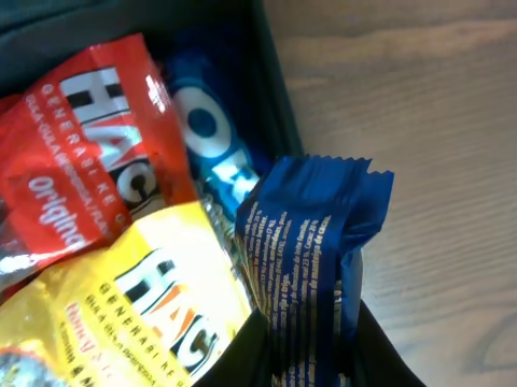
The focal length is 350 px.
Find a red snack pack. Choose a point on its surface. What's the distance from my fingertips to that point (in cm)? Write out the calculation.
Where the fingertips would meet: pixel (304, 317), depth ~ 9.5 cm
Red snack pack: pixel (74, 167), depth ~ 12.6 cm
Ahead = object depth - fingertip depth = 12.6 - 9.5 = 3.1 cm
Right of the fingertips ~ -8.4 cm
Down from the fingertips ~ -4.3 cm
Distance = sqrt(ahead**2 + right**2 + down**2) = sqrt(3.1**2 + (-8.4)**2 + (-4.3)**2) = 9.9 cm
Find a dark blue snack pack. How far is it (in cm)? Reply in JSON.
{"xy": [311, 213], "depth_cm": 7.1}
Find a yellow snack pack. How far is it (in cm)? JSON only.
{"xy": [127, 317], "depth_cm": 12.5}
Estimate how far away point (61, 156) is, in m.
0.124
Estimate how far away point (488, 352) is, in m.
0.252
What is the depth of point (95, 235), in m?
0.127
